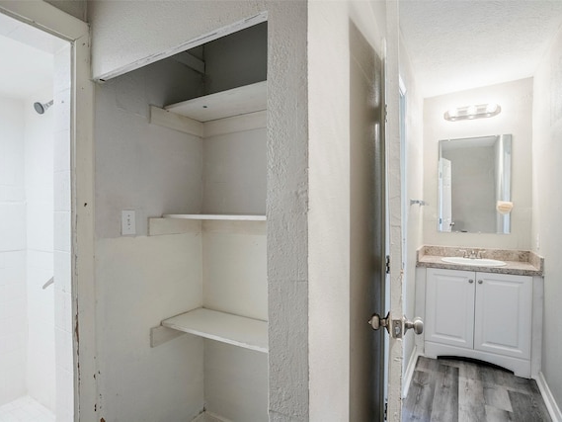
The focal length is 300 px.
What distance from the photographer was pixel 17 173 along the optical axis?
2.32 m

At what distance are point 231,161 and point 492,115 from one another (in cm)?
281

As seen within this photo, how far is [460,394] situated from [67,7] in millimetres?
3323

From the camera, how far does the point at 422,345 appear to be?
2915 mm

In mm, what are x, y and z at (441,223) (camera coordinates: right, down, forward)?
(1722, 138, 3229)

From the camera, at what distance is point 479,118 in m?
3.09

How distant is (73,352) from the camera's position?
1266 millimetres

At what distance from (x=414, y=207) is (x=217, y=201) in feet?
5.73

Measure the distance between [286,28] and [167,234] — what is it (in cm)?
126

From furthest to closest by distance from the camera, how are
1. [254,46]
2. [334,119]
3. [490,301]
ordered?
1. [490,301]
2. [254,46]
3. [334,119]

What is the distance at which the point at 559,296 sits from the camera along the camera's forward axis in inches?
78.8

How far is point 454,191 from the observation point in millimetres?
3176

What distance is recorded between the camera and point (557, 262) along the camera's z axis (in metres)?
2.05

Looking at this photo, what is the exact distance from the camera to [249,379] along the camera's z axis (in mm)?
1712

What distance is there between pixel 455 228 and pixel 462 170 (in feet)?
2.02

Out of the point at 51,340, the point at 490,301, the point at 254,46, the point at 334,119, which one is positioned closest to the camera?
the point at 334,119

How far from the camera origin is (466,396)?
2257 millimetres

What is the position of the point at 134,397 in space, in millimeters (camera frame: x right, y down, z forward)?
(-718, 917, 1479)

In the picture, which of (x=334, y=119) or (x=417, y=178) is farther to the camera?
(x=417, y=178)

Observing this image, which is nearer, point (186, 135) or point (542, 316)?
point (186, 135)

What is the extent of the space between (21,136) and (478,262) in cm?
411

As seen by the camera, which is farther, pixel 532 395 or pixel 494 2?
pixel 532 395

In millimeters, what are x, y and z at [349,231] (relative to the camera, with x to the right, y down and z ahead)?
(231, 70, 1015)
